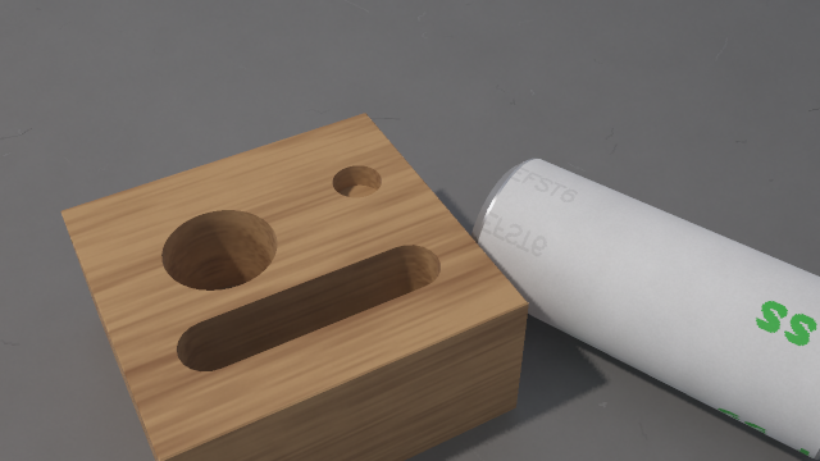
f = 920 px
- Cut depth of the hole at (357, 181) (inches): 0.4
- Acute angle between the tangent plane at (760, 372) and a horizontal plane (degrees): 63
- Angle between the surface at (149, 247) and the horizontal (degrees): 0
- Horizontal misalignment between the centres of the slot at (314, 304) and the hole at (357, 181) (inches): 2.3
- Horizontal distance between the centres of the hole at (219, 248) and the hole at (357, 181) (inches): 2.1
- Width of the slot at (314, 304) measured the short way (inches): 0.8
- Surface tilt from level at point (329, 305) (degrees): 90
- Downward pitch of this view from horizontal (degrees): 44
